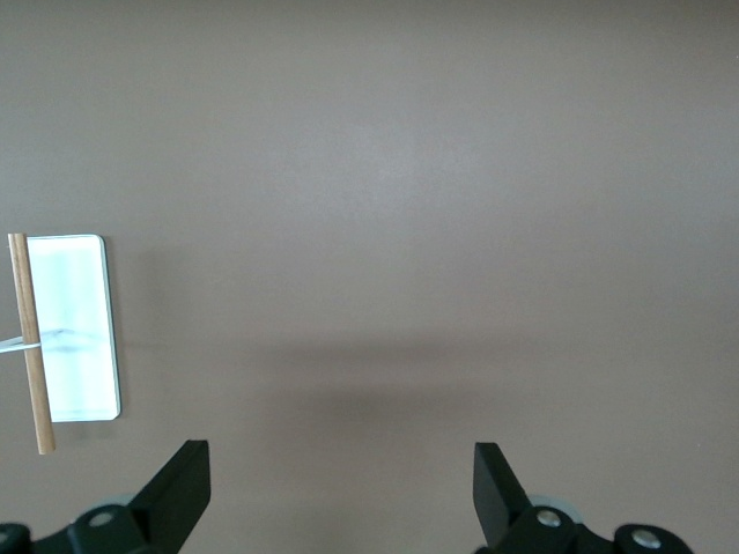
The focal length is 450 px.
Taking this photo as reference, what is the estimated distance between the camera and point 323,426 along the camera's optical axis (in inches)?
22.75

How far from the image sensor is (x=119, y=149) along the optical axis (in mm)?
556

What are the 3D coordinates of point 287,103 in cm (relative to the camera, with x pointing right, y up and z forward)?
(-10.0, 21.0, 54.5)

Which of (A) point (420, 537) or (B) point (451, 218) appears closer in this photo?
(B) point (451, 218)

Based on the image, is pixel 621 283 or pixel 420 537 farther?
pixel 420 537

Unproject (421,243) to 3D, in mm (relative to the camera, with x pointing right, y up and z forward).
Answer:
(64, 41, 553)

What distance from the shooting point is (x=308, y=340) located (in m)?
0.569

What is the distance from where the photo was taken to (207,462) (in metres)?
0.150

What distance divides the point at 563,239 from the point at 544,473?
0.991 feet

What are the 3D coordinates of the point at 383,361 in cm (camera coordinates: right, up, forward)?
(1.8, -10.7, 56.8)

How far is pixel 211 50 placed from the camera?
54.2cm

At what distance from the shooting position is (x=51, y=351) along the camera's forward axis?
575 mm

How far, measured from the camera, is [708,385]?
55.7cm

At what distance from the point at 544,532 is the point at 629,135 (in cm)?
56.2

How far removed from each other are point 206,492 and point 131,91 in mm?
556

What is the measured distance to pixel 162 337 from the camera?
575 mm

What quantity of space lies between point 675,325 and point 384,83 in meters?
0.468

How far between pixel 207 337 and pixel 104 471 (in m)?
0.236

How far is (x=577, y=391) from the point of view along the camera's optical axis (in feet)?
1.848

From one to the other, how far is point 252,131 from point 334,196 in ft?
0.418
